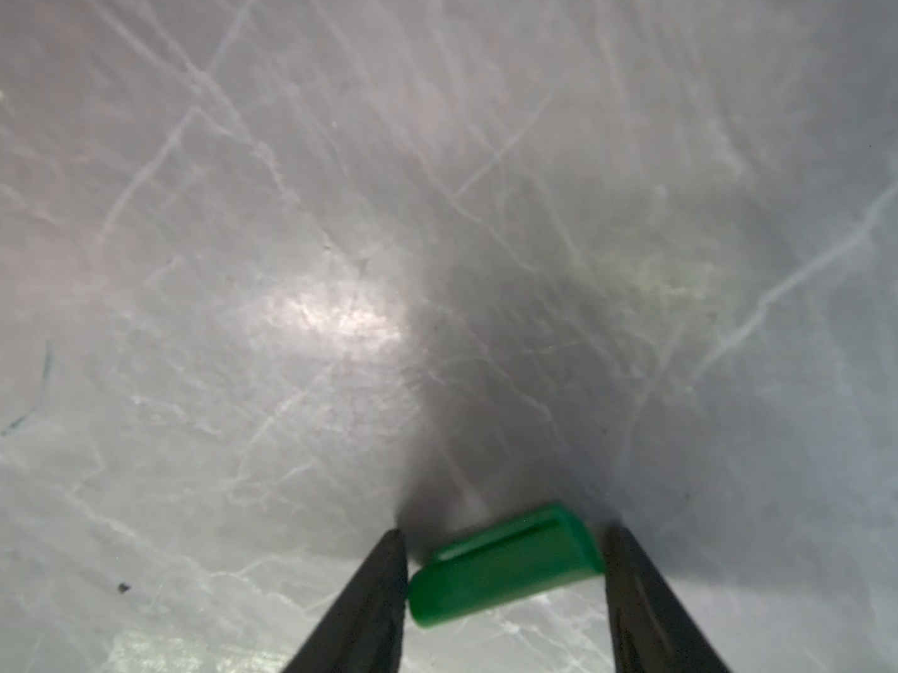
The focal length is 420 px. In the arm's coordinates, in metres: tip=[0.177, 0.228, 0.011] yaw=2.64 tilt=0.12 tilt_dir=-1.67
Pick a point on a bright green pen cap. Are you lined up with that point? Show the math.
Bright green pen cap: at (504, 564)
Going straight down, the gripper lands at: (508, 552)
Error right in the image ≈ -0.001 m
Error up in the image ≈ 0.002 m
Image right, in the arm's axes = (cos(yaw), sin(yaw)) = (cos(2.64), sin(2.64)) = (-0.877, 0.481)
Image up, in the arm's axes = (-sin(yaw), cos(yaw)) = (-0.481, -0.877)
Move = error right × image right + error up × image up = -0.001 × (-0.877, 0.481) + 0.002 × (-0.481, -0.877) = (0.000, -0.002) m
Goal = tip + move = (0.177, 0.228) + (0.000, -0.002) = (0.177, 0.226) m
Distance to move = √(0.000² + (-0.002)²) = 0.002 m
Lined up (within 0.02 m)? 0.002 < 0.02, so yes
